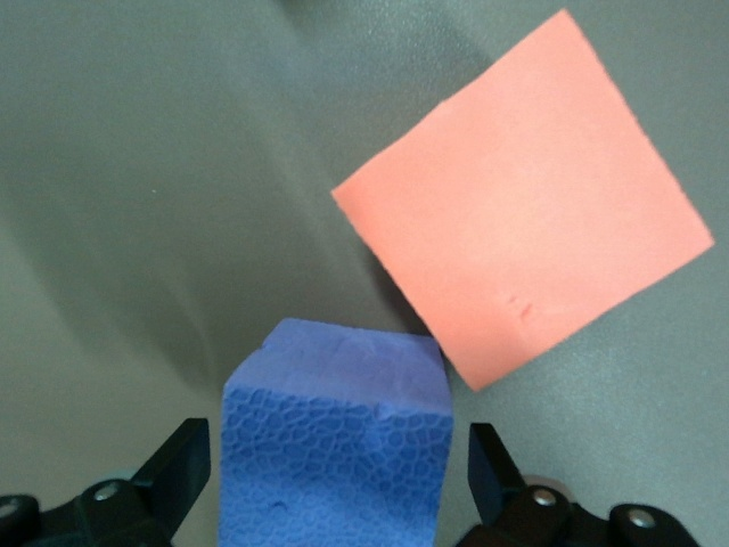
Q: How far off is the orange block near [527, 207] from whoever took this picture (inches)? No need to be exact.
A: 4 inches
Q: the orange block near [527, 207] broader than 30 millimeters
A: yes
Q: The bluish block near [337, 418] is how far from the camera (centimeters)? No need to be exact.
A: 11 centimeters
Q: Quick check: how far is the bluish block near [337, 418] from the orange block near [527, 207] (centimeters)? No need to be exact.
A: 7 centimeters
